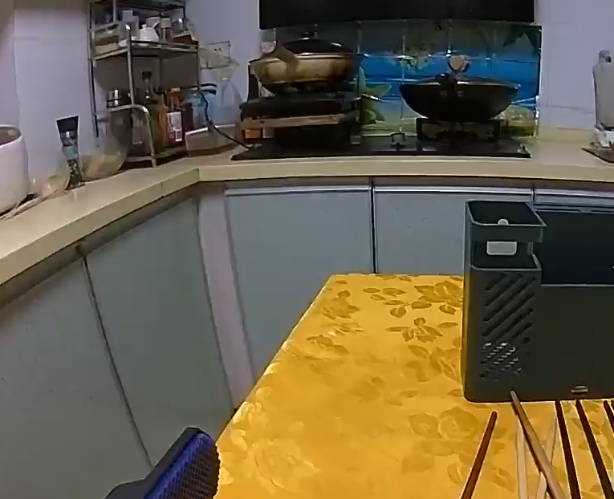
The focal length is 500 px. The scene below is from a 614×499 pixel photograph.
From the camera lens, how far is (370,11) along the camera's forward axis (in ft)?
4.529

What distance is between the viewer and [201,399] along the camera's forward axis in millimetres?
1247

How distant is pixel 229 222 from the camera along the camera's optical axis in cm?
123.6

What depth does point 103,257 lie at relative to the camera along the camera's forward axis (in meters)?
0.878

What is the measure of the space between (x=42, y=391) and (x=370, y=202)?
2.582 ft

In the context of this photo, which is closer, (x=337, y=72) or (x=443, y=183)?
(x=443, y=183)

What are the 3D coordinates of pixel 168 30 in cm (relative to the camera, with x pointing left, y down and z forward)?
(48.2, -71.6, 148.4)

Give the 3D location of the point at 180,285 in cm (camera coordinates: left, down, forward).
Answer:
(30.7, 8.0, 116.5)

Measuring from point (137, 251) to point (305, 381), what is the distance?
647mm

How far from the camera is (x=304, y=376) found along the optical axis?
475 millimetres

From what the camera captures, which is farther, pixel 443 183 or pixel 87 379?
pixel 443 183

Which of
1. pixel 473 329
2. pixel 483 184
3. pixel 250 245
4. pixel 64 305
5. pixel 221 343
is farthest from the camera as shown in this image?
pixel 221 343

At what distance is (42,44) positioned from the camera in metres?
1.104

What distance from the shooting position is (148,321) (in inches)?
40.37

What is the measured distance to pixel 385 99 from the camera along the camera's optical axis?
1.574 m

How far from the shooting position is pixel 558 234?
0.378 metres

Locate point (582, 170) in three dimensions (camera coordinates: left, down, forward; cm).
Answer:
(-59.4, -18.8, 96.0)

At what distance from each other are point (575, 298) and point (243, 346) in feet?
3.601

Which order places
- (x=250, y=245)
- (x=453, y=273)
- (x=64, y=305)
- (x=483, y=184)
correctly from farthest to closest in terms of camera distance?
(x=250, y=245), (x=453, y=273), (x=483, y=184), (x=64, y=305)

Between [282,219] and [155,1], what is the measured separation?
0.883 m

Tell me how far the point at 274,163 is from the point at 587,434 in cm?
95.4

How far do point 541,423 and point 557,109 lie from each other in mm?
1375

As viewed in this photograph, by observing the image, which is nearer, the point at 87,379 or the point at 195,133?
the point at 87,379
